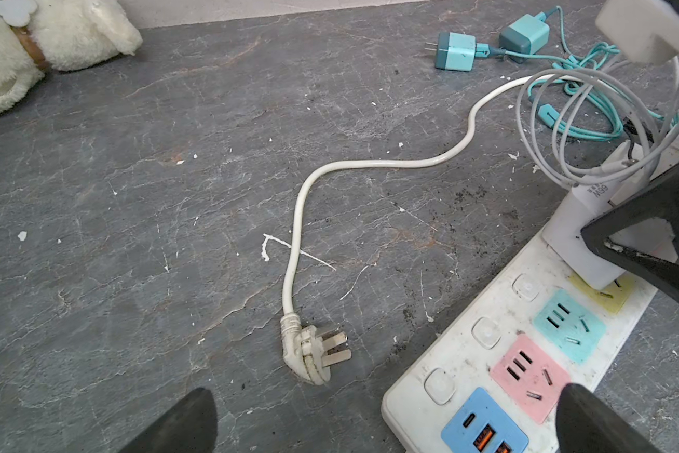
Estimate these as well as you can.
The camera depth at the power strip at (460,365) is 20.0 centimeters.
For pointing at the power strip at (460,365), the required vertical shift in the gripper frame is down.
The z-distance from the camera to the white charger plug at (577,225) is 20.7 centimeters.
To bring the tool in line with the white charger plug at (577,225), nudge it right.
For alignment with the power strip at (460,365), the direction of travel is right.
